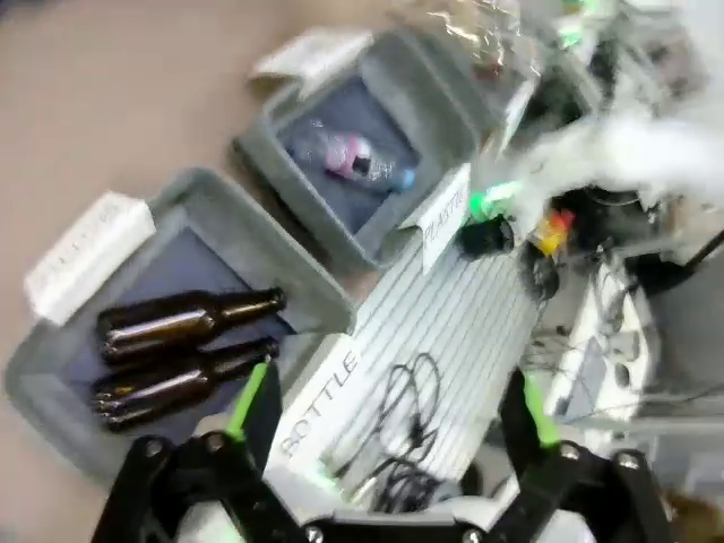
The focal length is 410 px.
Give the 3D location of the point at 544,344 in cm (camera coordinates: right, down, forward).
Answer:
(48.3, 17.7, 100.4)

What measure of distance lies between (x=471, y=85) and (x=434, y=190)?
187mm

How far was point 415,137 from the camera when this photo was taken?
60.7 centimetres

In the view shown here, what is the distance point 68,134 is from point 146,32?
17.0 cm

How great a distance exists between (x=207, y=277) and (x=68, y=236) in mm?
157

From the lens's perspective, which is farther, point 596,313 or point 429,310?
point 596,313

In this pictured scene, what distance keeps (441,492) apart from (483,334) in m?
0.358

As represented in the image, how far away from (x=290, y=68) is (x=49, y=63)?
0.978ft

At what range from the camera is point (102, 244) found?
28.8 cm

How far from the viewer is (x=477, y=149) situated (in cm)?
56.7

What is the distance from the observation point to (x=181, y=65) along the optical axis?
0.425 m

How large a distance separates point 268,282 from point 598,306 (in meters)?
1.009

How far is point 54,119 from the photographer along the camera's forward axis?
0.334 metres

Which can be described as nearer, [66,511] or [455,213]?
[66,511]

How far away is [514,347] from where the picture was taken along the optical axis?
0.947 metres

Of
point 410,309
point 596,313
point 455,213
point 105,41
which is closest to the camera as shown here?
point 105,41

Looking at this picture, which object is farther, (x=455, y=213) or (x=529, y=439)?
(x=455, y=213)

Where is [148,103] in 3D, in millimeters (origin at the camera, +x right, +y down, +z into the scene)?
(-247, -201, 400)

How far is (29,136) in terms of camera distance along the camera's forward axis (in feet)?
1.040

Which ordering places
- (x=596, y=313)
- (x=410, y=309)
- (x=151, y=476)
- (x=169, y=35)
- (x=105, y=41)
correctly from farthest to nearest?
1. (x=596, y=313)
2. (x=410, y=309)
3. (x=169, y=35)
4. (x=105, y=41)
5. (x=151, y=476)

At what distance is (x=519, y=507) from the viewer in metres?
0.075

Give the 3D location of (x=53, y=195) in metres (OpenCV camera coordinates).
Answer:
(-0.318, -0.085, 0.333)

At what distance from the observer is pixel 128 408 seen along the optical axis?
318mm
